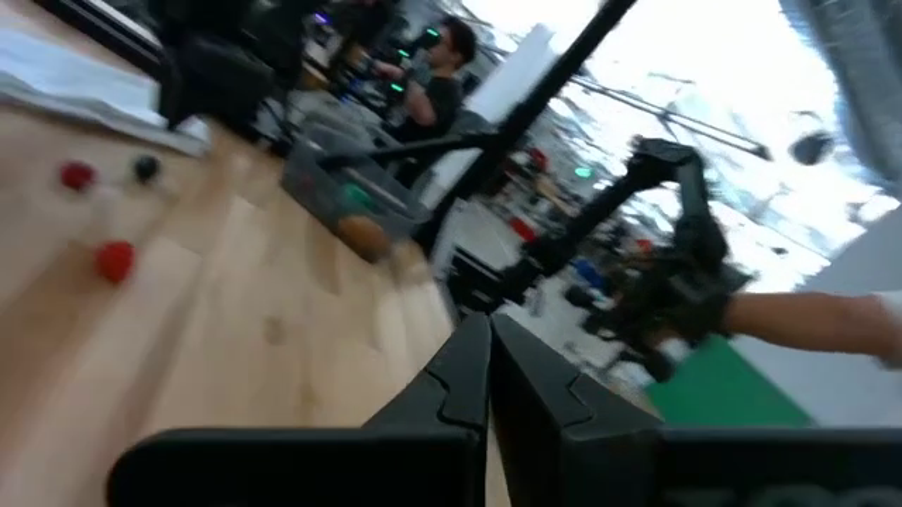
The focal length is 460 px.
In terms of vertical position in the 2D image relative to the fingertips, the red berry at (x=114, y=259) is further up.
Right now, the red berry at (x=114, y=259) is 11.8 inches from the gripper tips.
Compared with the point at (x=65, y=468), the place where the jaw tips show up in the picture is higher.
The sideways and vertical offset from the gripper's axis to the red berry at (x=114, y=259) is 9.2 inches left and 1.9 inches down.
